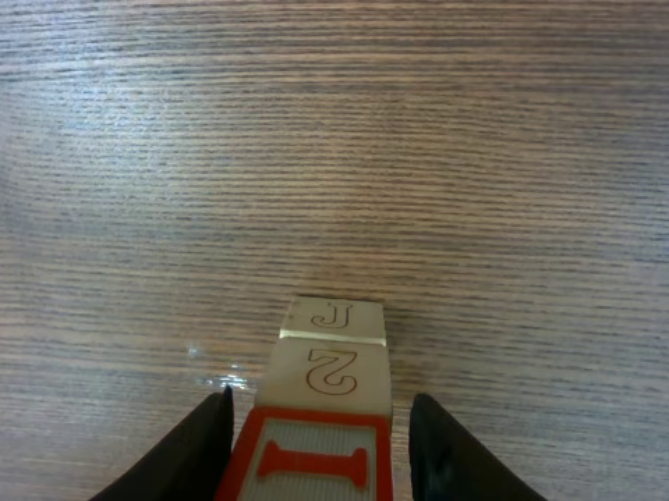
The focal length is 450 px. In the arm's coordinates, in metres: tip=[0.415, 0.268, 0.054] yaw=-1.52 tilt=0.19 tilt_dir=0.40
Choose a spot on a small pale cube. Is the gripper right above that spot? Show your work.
Small pale cube: at (319, 319)
Where the gripper would land: (319, 415)
Error right in the picture ≈ -0.003 m
Error up in the picture ≈ 0.003 m
Picture right, in the arm's axes = (cos(yaw), sin(yaw)) = (cos(-1.52), sin(-1.52)) = (0.051, -0.999)
Picture up, in the arm's axes = (-sin(yaw), cos(yaw)) = (0.999, 0.051)
Move = error right * picture right + error up * picture up = -0.003 * (0.051, -0.999) + 0.003 * (0.999, 0.051) = (0.003, 0.003) m
New position = tip + move = (0.415, 0.268) + (0.003, 0.003) = (0.418, 0.271) m
Distance to move = sqrt(0.003^2 + 0.003^2) = 0.004 m
Lined up (within 0.02 m)? 0.004 < 0.02, so yes
